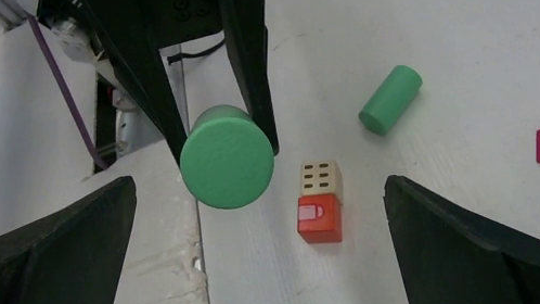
If this photo were rotated 90 degrees counterclockwise, would the green cylinder near (x=396, y=92) end up nearer the bottom or top?
top
If someone blew on the green cylinder near (x=396, y=92) from the side facing the middle of the photo, which way would it drift in the image, right or left?
right
After a horizontal flip of this photo, the orange cube near (x=319, y=219) would be on which side of the gripper: right or left?
left
